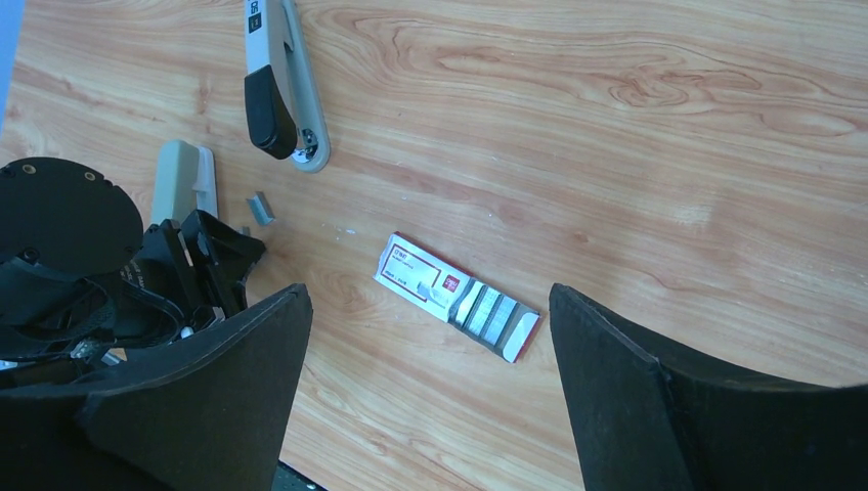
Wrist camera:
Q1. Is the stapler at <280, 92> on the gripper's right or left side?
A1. Left.

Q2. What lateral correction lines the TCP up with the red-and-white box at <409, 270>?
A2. 0.009 metres to the left.

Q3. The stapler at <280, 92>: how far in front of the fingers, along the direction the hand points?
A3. Approximately 0.213 metres.

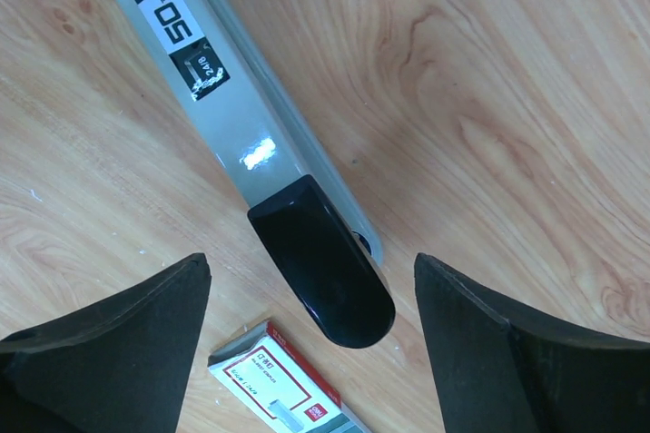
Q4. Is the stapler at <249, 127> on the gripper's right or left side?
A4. Left.

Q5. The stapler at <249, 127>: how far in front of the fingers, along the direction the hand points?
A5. Approximately 0.018 metres.

